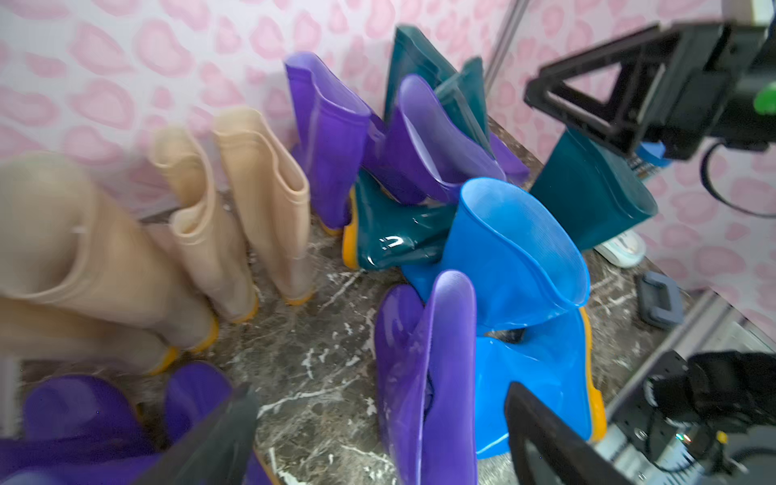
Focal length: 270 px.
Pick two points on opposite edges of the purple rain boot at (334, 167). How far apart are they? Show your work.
Real span ~ 25.7 cm
Endpoints: (327, 67), (339, 230)
Apparent span = sqrt((339 - 327)**2 + (230 - 67)**2) = 163 px
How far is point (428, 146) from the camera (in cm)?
32.1
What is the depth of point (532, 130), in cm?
81.1
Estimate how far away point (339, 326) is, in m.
0.472
